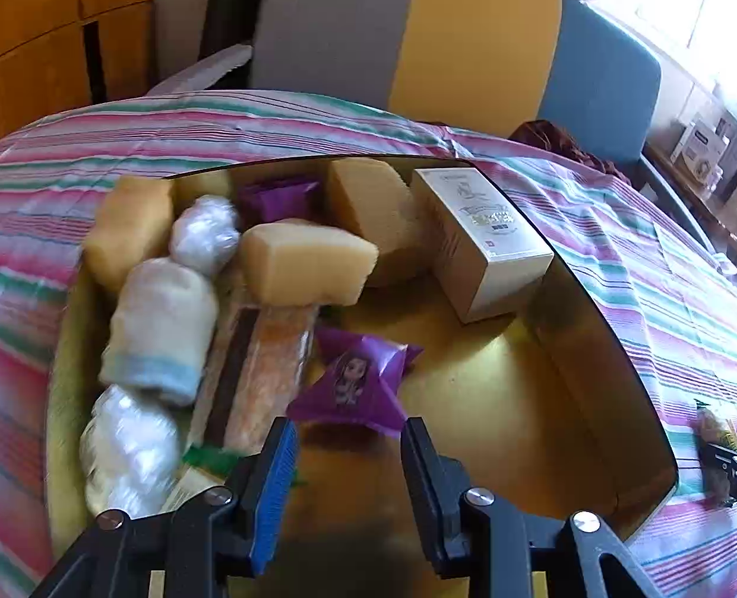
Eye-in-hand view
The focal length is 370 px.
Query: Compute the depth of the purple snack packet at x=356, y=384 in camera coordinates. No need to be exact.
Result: It's 15 centimeters away.
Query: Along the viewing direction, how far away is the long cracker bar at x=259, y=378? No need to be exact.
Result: I'd say 16 centimeters.
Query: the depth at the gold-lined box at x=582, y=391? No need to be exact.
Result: That's 19 centimeters.
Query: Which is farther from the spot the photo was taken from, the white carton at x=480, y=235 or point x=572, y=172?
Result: Point x=572, y=172.
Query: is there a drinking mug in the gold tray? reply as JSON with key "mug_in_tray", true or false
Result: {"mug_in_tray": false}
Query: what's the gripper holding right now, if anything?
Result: nothing, jaws are open
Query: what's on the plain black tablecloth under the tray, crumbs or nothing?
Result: cloth isn't black, it's multicoloured stripes
